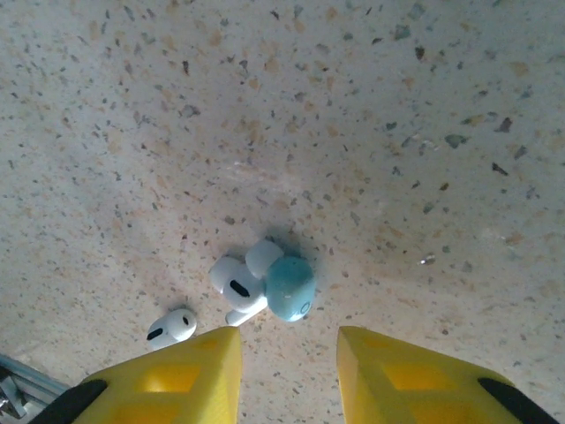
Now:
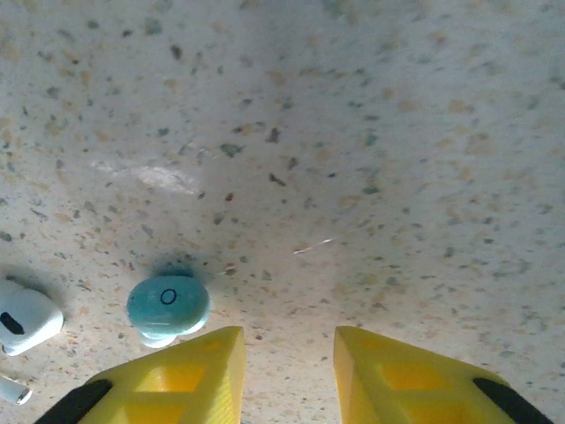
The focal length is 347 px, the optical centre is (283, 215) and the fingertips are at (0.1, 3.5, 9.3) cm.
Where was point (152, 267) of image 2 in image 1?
[351, 253]
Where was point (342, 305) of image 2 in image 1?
[550, 305]
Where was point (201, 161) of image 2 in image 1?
[423, 152]
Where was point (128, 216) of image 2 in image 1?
[340, 204]
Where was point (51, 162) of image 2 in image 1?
[283, 155]
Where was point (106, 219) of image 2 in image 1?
[318, 206]
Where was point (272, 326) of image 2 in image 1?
[462, 321]
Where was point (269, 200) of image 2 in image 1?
[487, 189]
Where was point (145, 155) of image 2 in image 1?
[368, 147]
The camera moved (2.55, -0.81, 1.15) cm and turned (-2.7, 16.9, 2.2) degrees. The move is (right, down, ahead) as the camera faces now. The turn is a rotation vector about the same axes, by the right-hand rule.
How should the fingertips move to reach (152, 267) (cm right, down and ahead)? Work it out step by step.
Same point in image 1: (351, 253)
Lens distortion: small
Corrected for the turn = (351, 253) rotated by (2.7, -16.9, -2.2) degrees = (249, 235)
Parallax in x = 249 - 152 = 97 px
Pixels from centre = 249 - 283 = -34 px
Depth = (focal length * move right - pixels from centre * move ahead) / parallax = (347 * 2.55 - (-34) * 1.15) / 97 = (884.85 - (-39.1)) / 97 = 923.95 / 97 = 9.5 cm
Right of the camera = (x - centre x) * depth / focal length = (152 - 283) * 9.5 / 347 = -3.6 cm
Down from the camera = (y - centre y) * depth / focal length = (267 - 215) * 9.5 / 347 = 1.4 cm
From the fingertips = (right, down, depth) - fingertips = (-3.6, 1.4, 9.5) - (0.1, 3.5, 9.3) = (-3.7, -2.1, 0.2) cm
Would the fingertips close on that exact spot? maybe
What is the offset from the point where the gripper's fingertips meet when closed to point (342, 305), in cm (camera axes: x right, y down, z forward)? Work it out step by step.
Same point in image 1: (550, 305)
Lens distortion: small
Corrected for the turn = (550, 305) rotated by (2.7, -16.9, -2.2) degrees = (415, 268)
Parallax in x = 415 - 342 = 73 px
Pixels from centre = 415 - 283 = 132 px
Depth = (focal length * move right - pixels from centre * move ahead) / parallax = (347 * 2.55 - 132 * 1.15) / 73 = (884.85 - 151.8) / 73 = 733.05 / 73 = 10.0 cm
Right of the camera = (x - centre x) * depth / focal length = (342 - 283) * 10.0 / 347 = 1.7 cm
Down from the camera = (y - centre y) * depth / focal length = (305 - 215) * 10.0 / 347 = 2.6 cm
From the fingertips = (right, down, depth) - fingertips = (1.7, 2.6, 10.0) - (0.1, 3.5, 9.3) = (1.6, -0.9, 0.7) cm
Would the fingertips close on that exact spot? maybe
